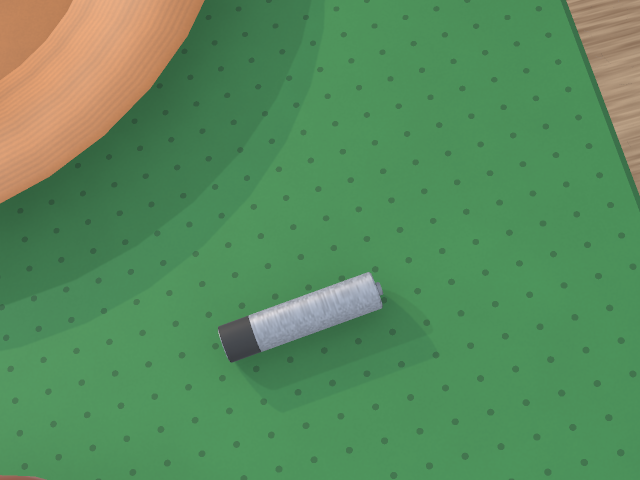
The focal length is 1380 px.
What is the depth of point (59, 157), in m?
0.390
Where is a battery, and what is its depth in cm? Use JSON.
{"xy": [300, 317], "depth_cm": 36.9}
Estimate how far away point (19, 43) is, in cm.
42.5
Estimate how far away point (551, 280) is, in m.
0.374
